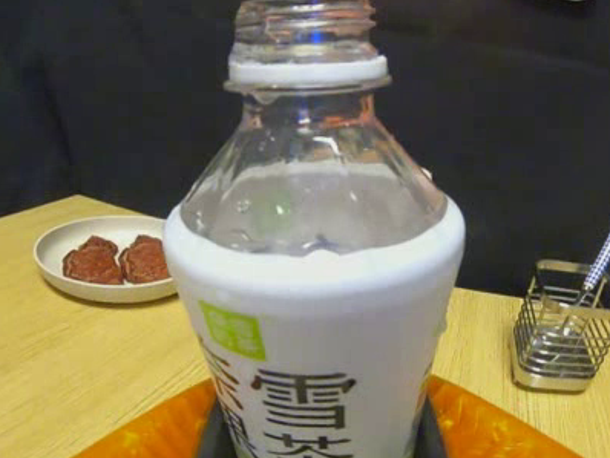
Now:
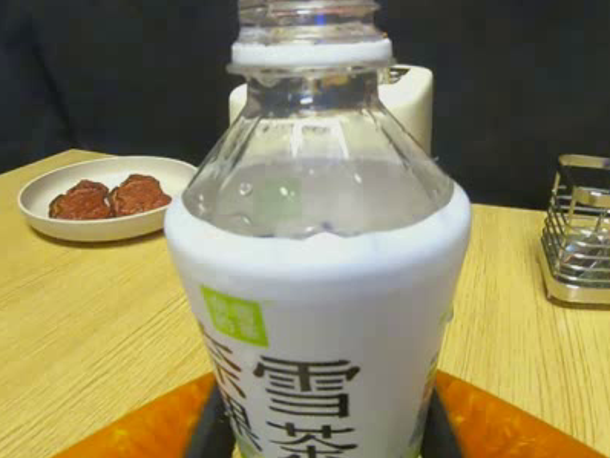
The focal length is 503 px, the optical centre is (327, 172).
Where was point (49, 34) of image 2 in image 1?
[63, 76]
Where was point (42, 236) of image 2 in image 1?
[56, 291]
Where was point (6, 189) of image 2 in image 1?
[18, 235]
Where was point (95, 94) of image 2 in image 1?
[104, 142]
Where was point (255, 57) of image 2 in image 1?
moved
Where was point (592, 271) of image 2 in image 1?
[554, 363]
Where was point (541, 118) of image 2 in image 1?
[527, 218]
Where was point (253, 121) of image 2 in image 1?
moved
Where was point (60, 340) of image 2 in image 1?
[83, 397]
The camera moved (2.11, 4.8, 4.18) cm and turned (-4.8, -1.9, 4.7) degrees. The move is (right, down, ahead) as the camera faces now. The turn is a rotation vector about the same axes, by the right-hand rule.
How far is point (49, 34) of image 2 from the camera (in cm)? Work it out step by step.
Match in image 1: (63, 76)
Lens distortion: too large to triangulate
Estimated depth ~ 70.7 cm
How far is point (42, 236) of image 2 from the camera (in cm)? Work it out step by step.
Match in image 1: (56, 291)
Lens distortion: too large to triangulate
Estimated depth ~ 40.0 cm
